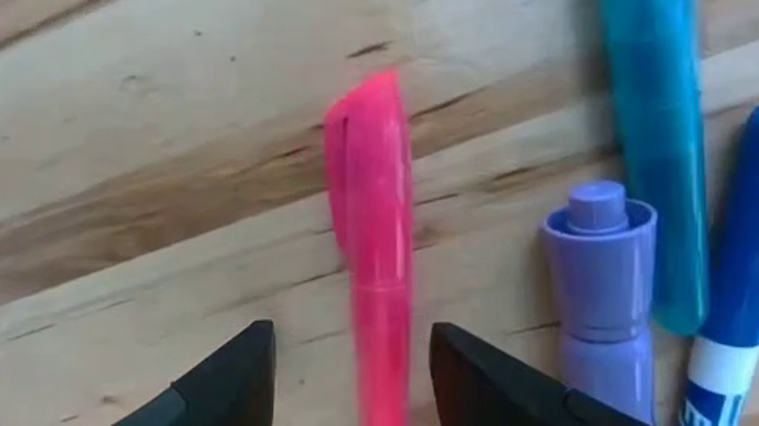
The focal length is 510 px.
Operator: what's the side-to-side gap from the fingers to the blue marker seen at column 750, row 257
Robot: Just about 2.9 in right.
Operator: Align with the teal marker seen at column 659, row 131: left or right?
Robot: right
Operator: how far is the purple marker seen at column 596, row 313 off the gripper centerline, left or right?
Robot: Something like 1.7 in right.
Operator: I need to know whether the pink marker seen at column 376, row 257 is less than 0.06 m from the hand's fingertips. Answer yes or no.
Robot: yes
